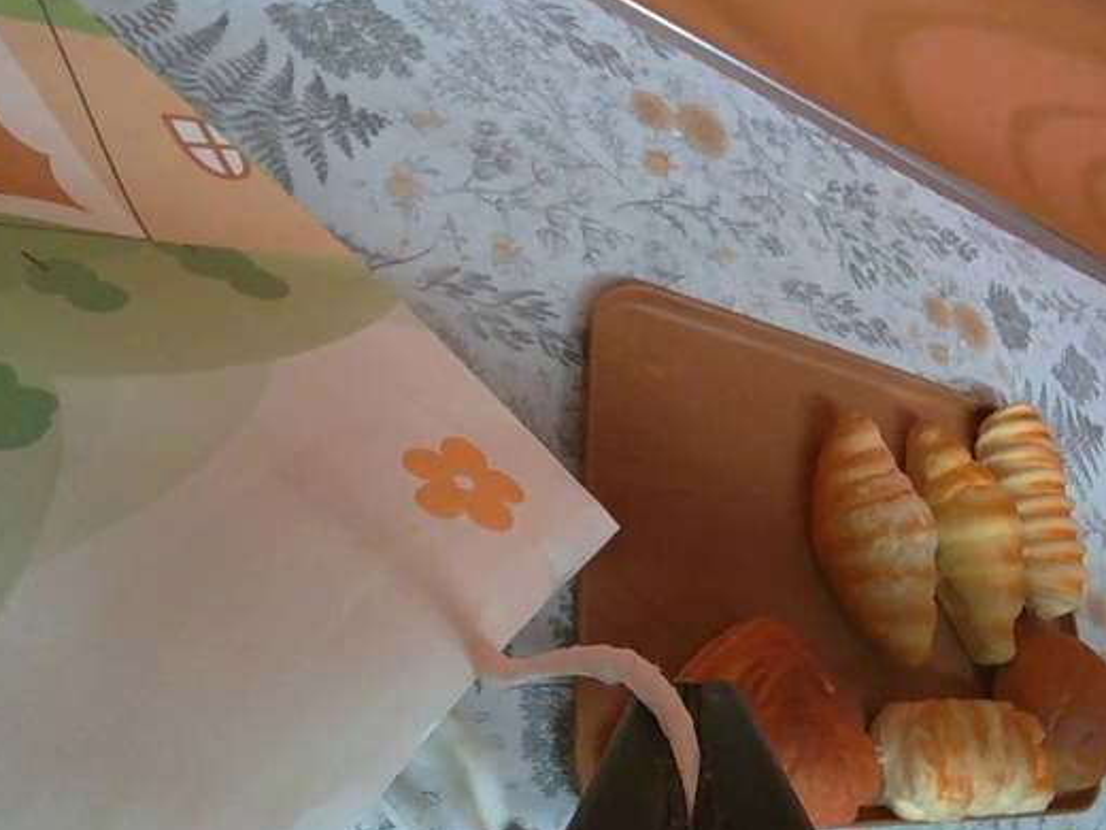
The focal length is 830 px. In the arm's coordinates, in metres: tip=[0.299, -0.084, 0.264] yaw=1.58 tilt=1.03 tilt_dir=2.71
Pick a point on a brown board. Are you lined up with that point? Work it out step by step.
Brown board: pixel (690, 413)
Going straight down, the gripper lands at: (264, 777)
Offset right in the picture ≈ 0.179 m
Offset up in the picture ≈ 0.185 m
Picture right, in the arm's axes = (cos(yaw), sin(yaw)) = (cos(1.58), sin(1.58)) = (-0.009, 1.000)
Picture up, in the arm's axes = (-sin(yaw), cos(yaw)) = (-1.000, -0.009)
Move = offset right × picture right + offset up × picture up = 0.179 × (-0.009, 1.000) + 0.185 × (-1.000, -0.009) = (-0.187, 0.177) m
Goal = tip + move = (0.299, -0.084) + (-0.187, 0.177) = (0.112, 0.093) m
Length of the move = √((-0.187)² + 0.177²) = 0.257 m
Lined up (within 0.02 m)? 0.257 ≥ 0.02, so no
